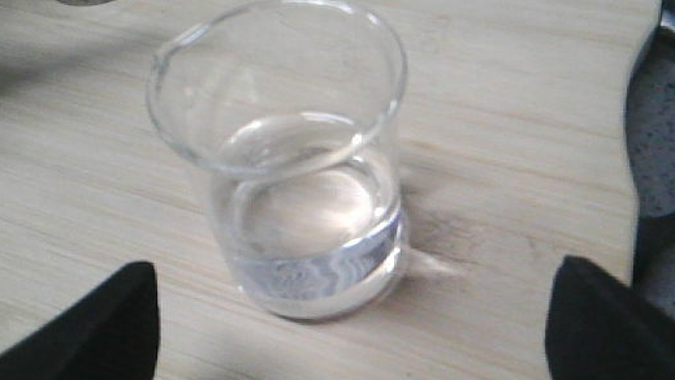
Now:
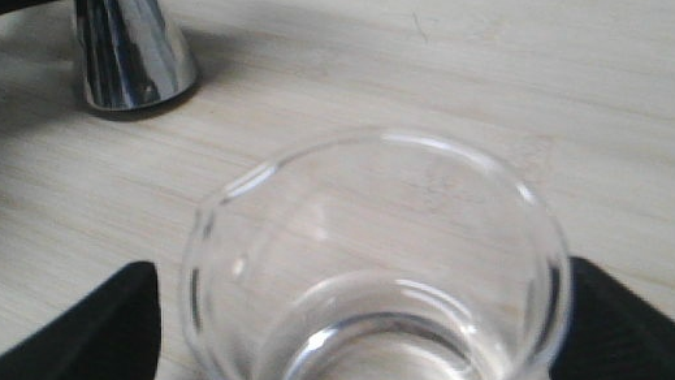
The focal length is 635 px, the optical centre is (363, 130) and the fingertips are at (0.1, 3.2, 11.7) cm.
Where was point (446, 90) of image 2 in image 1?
out of view
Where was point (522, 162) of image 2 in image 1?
[423, 37]
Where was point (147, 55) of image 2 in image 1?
out of view
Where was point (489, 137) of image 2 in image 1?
[398, 19]
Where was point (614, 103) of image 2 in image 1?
out of view
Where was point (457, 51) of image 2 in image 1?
out of view
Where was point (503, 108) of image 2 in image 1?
out of view
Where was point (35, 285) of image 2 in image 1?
[29, 152]
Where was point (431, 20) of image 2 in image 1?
out of view
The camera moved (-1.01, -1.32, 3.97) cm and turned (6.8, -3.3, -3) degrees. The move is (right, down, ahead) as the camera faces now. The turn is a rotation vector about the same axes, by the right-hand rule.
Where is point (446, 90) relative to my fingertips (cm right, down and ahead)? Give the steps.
Same point in image 1: out of view, so can't triangulate
Depth ≈ 20.3 cm
Right of the camera = (x - centre x) · depth / focal length = (446 - 363) · 20.3 / 635 = 2.7 cm
Down from the camera = (y - centre y) · depth / focal length = (90 - 130) · 20.3 / 635 = -1.3 cm
Offset = (right, down, depth) - fingertips = (2.7, -1.3, 20.3) - (0.1, 3.2, 11.7) = (2.6, -4.5, 8.6) cm
If I closed now, would that point be between the fingertips? no
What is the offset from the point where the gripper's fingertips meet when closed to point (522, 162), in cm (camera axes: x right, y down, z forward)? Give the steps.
Same point in image 1: (423, 37)
Lens distortion: small
With the camera's turn undone = (423, 37) rotated by (-6.8, 3.3, 3) degrees = (462, 117)
Shift in x = 462 - 522 = -60 px
Pixels from centre = 462 - 363 = 99 px
Depth = (focal length · move right - pixels from centre · move ahead) / shift = (635 · (-1.01) - 99 · 3.97) / (-60) = (-641.35 - 393.03) / (-60) = -1034.38 / (-60) = 17.2 cm
Right of the camera = (x - centre x) · depth / focal length = (522 - 363) · 17.2 / 635 = 4.3 cm
Down from the camera = (y - centre y) · depth / focal length = (162 - 130) · 17.2 / 635 = 0.9 cm
Offset = (right, down, depth) - fingertips = (4.3, 0.9, 17.2) - (0.1, 3.2, 11.7) = (4.2, -2.3, 5.5) cm
If I closed now, would that point be between the fingertips? no
